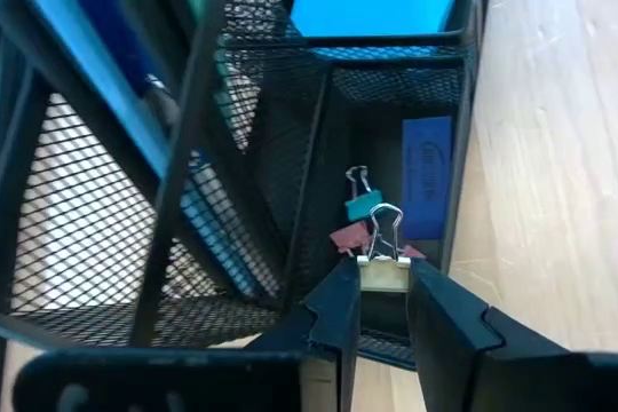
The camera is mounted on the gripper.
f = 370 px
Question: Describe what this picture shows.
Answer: A black gripper holds a binder clip above a black mesh desk organizer that has more clips and a blue block inside, on a light wooden surface.

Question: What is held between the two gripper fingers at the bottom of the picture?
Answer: A binder clip

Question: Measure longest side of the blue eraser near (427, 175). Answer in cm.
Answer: approximately 5.2 centimetres

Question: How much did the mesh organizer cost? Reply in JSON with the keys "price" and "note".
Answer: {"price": null, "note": "The photo doesn't show what the mesh organizer cost, so I can't tell."}

